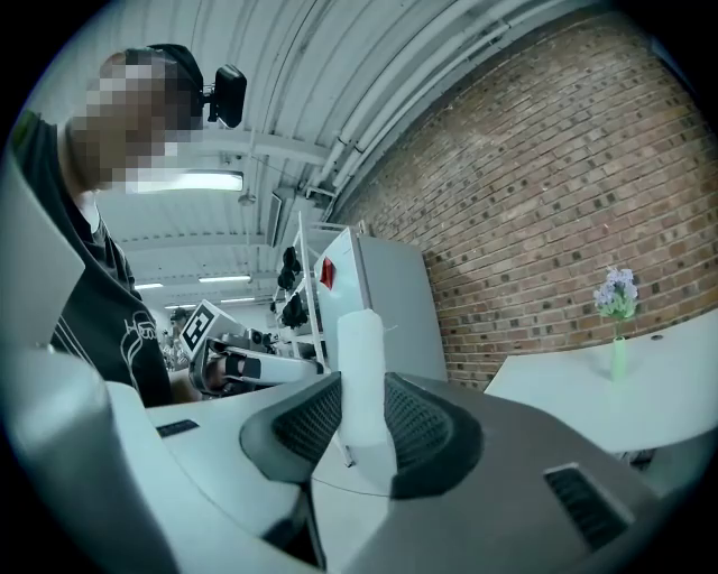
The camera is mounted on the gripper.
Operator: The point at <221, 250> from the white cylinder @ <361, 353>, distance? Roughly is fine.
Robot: The actual distance between the point at <221, 250> and the white cylinder @ <361, 353> is close to 4.1 m.
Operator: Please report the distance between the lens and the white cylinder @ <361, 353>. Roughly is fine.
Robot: In this image, the depth of the white cylinder @ <361, 353> is roughly 0.1 m.
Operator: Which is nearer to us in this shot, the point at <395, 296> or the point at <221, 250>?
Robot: Depth-wise, of the point at <395, 296> and the point at <221, 250>, the nearer is the point at <395, 296>.
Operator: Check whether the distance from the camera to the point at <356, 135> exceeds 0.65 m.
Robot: Yes.
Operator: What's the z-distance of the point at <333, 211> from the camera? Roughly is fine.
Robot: The z-distance from the camera to the point at <333, 211> is 2.3 m.
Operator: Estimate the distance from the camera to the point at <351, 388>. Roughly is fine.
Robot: From the viewpoint of this photo, the point at <351, 388> is 0.1 m away.
